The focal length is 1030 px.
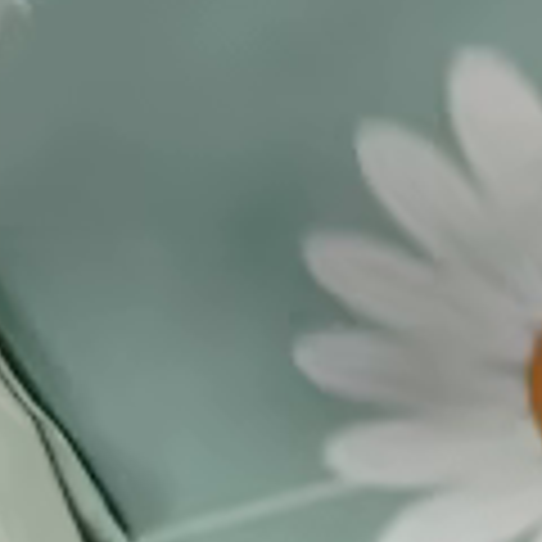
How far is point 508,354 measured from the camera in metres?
0.18

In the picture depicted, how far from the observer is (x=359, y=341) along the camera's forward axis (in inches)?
7.62

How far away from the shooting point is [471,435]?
19.0 centimetres

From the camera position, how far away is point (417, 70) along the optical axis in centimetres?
17.2

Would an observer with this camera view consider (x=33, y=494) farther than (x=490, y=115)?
Yes

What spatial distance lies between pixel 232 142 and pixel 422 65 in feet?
0.12

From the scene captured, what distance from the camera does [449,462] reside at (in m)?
0.19

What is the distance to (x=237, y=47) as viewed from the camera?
0.18 m

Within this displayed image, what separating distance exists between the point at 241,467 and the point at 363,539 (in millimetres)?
30

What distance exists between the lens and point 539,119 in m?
0.17

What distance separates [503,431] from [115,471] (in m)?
0.09

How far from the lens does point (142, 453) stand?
0.23m

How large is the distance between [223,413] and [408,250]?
56mm

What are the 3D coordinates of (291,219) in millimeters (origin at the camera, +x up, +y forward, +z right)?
(9, 191, 4)

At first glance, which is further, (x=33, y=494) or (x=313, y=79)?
(x=33, y=494)

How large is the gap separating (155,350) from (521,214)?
83 millimetres

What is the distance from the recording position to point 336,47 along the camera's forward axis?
177 mm

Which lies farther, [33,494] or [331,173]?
[33,494]

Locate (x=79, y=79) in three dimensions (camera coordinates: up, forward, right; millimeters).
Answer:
(38, 207, -38)

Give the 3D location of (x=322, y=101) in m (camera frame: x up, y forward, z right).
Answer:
(0.028, 0.181, 0.008)
